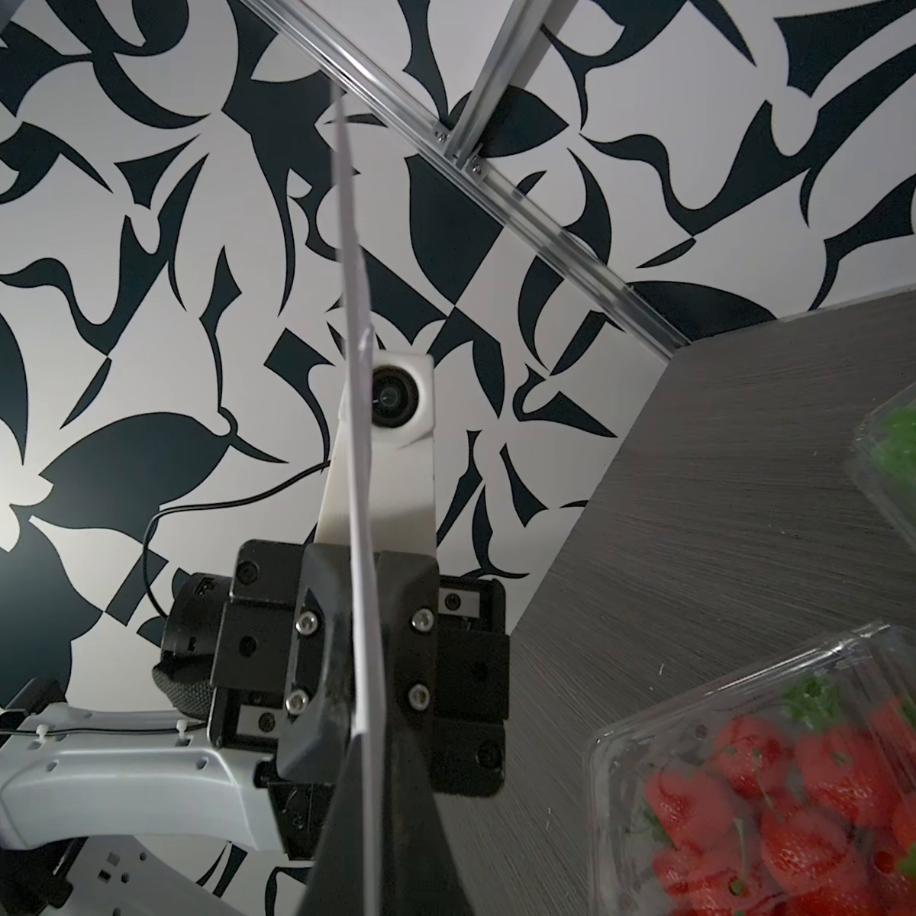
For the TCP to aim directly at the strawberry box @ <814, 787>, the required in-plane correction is 213 mm right and 162 mm down.
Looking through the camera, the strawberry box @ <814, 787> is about 256 mm away.
